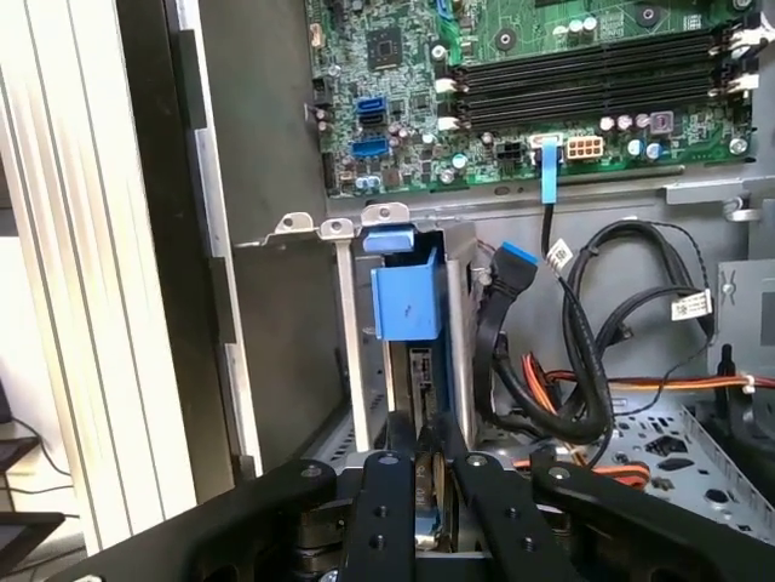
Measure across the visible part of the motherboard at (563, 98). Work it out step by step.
Real size: about 24.2 cm
Edge pixels: (315, 98), (748, 98)
Size in the image = 748 - 315 = 433 px
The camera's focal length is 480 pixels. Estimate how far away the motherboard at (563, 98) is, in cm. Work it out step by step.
Distance from the camera = focal length * real size / size in the image = 480 * 24.2 / 433 = 26.8 cm
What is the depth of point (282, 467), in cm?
11.2
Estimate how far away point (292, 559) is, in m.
0.10
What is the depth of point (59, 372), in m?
0.43
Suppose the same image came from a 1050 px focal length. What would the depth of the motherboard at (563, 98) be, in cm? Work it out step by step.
Distance from the camera = focal length * real size / size in the image = 1050 * 24.2 / 433 = 58.7 cm
